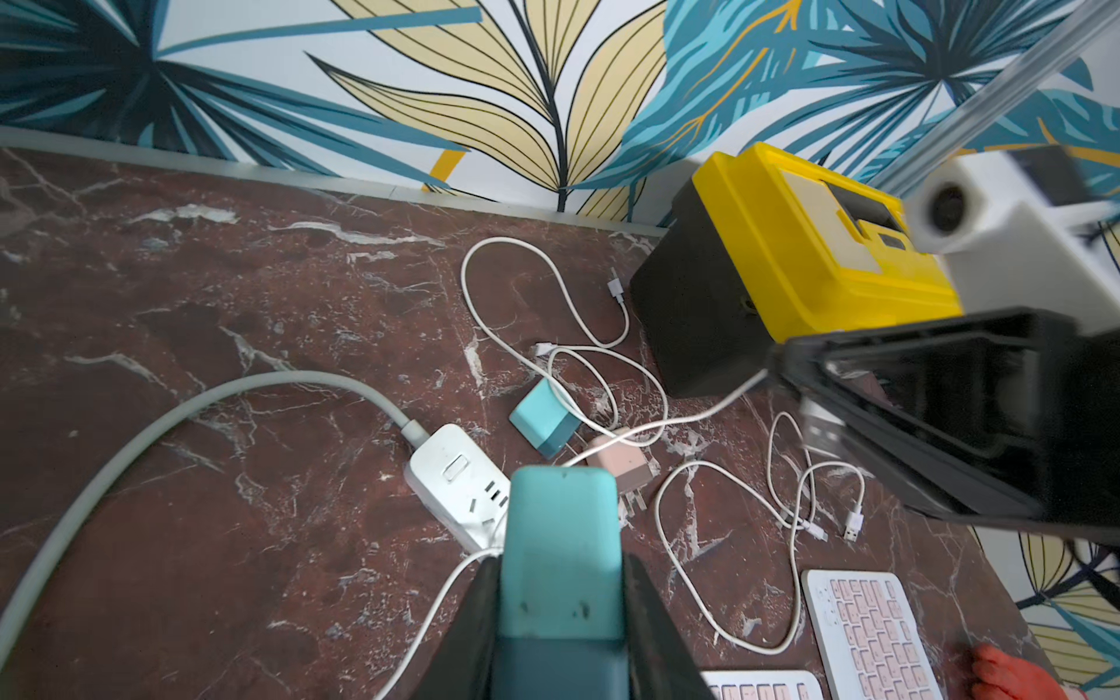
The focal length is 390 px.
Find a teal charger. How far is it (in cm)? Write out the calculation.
Location: (542, 419)
Edge pixels: (525, 397), (567, 441)
Size in pixels = sqrt((567 - 525)^2 + (441 - 397)^2) = 61 px
Real size: about 4.4 cm
Depth = focal length * real size / size in pixels = 390 * 4.4 / 61 = 28.1 cm
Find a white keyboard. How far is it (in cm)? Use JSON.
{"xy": [877, 664], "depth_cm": 35.4}
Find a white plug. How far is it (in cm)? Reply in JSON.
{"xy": [452, 475], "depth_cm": 24.9}
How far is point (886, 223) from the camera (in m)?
0.391
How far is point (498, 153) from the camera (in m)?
0.401
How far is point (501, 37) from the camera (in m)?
0.315
